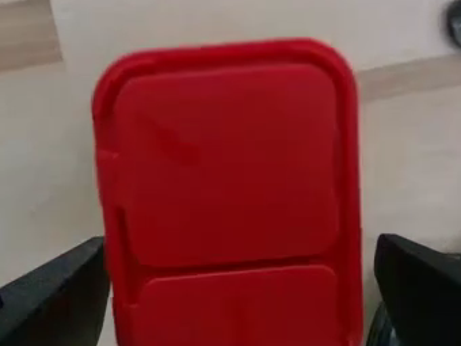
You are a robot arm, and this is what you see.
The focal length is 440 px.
Input: Give me the in-plane correction for aiming the gripper at the red lid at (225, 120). Use cm. Count right and down as positive.
Output: [-0.6, -3.9]
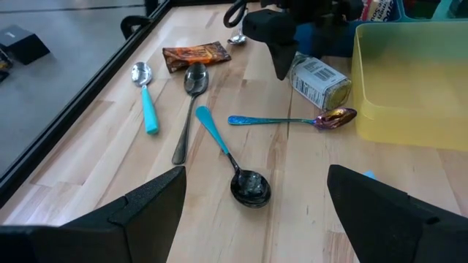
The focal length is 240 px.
Input: Give me the in-plane correction for aiming the gripper at the brown snack packet at (208, 53). Use cm. Use signs: + is right and down.
Output: [-6.6, -4.5]
